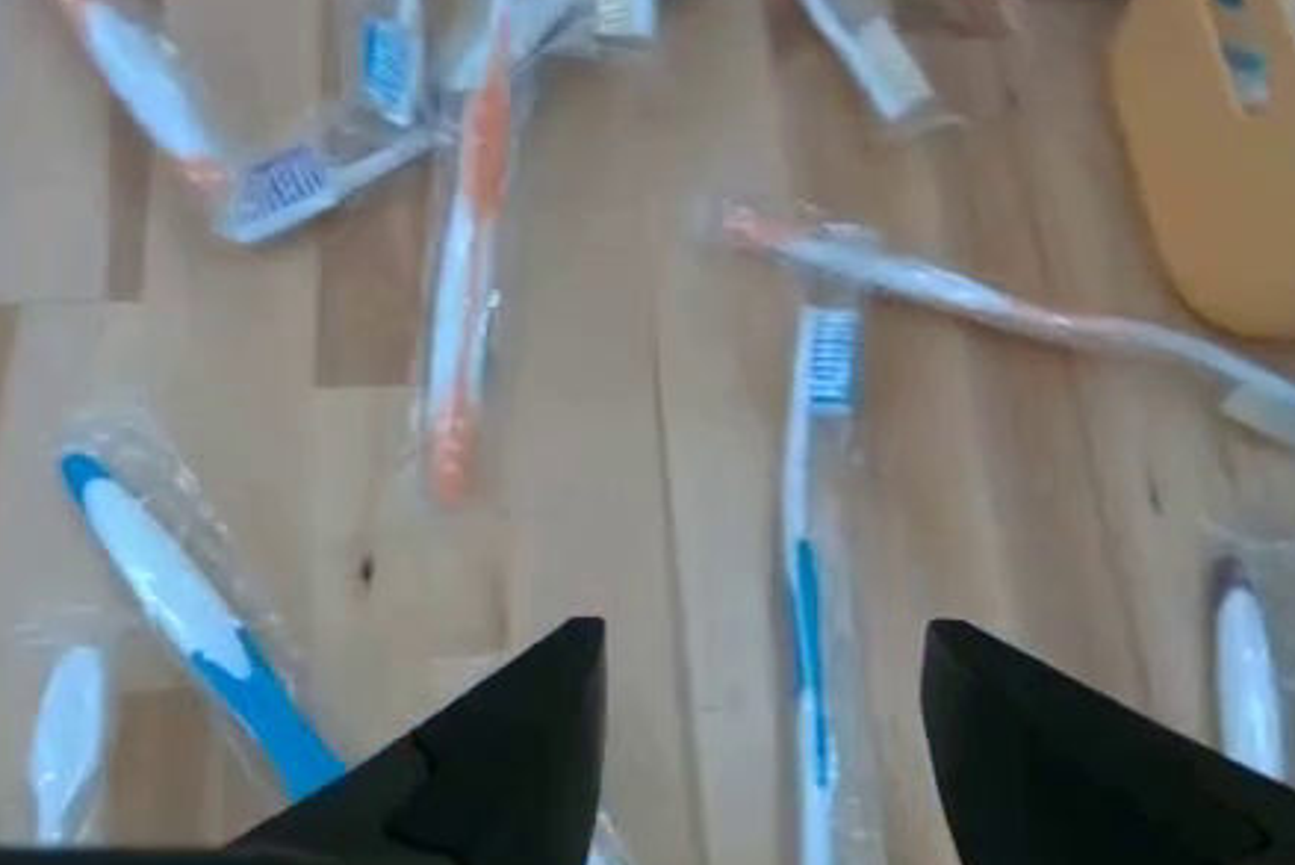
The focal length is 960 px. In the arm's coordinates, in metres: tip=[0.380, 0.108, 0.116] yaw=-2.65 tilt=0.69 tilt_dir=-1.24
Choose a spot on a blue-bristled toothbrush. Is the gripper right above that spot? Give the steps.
Blue-bristled toothbrush: at (187, 609)
Spot straight below the gripper: (652, 740)
Gap right in the image ≈ -0.108 m
Gap up in the image ≈ 0.027 m
Image right, in the arm's axes = (cos(yaw), sin(yaw)) = (cos(-2.65), sin(-2.65)) = (-0.882, -0.472)
Image up, in the arm's axes = (-sin(yaw), cos(yaw)) = (0.472, -0.882)
Move = gap right * image right + gap up * image up = -0.108 * (-0.882, -0.472) + 0.027 * (0.472, -0.882) = (0.108, 0.027) m
Target = tip + move = (0.380, 0.108) + (0.108, 0.027) = (0.488, 0.135) m
Length of the move = sqrt(0.108^2 + 0.027^2) = 0.111 m
Lined up (within 0.02 m)? 0.111 >= 0.02, so no
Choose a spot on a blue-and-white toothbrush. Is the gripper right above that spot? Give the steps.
Blue-and-white toothbrush: at (824, 391)
Spot straight below the gripper: (652, 740)
Gap right in the image ≈ 0.043 m
Gap up in the image ≈ 0.088 m
Image right, in the arm's axes = (cos(yaw), sin(yaw)) = (cos(-2.65), sin(-2.65)) = (-0.882, -0.472)
Image up, in the arm's axes = (-sin(yaw), cos(yaw)) = (0.472, -0.882)
Move = gap right * image right + gap up * image up = 0.043 * (-0.882, -0.472) + 0.088 * (0.472, -0.882) = (0.004, -0.098) m
Target = tip + move = (0.380, 0.108) + (0.004, -0.098) = (0.384, 0.010) m
Length of the move = sqrt(0.004^2 + (-0.098)^2) = 0.098 m
Lined up (within 0.02 m)? 0.098 >= 0.02, so no
